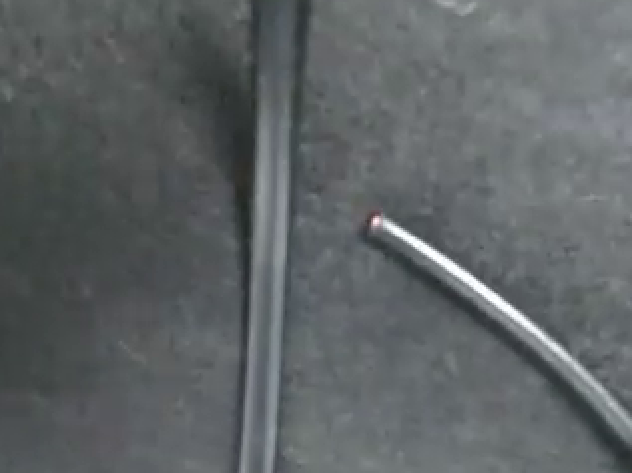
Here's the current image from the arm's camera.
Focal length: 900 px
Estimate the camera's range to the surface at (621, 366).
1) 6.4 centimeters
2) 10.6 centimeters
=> 2
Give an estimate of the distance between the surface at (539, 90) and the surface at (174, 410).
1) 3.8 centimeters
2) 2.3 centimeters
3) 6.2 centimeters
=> 3
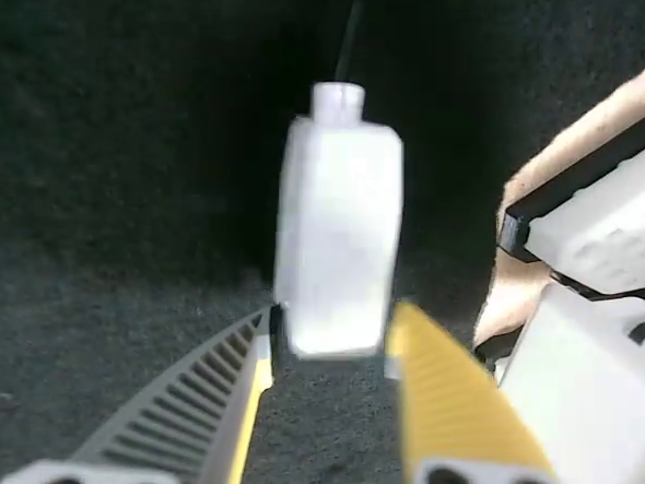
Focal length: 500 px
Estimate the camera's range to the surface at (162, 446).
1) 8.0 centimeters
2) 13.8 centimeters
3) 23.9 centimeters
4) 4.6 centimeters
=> 1
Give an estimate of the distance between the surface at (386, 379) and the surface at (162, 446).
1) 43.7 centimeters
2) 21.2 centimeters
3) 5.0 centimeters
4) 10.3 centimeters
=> 4
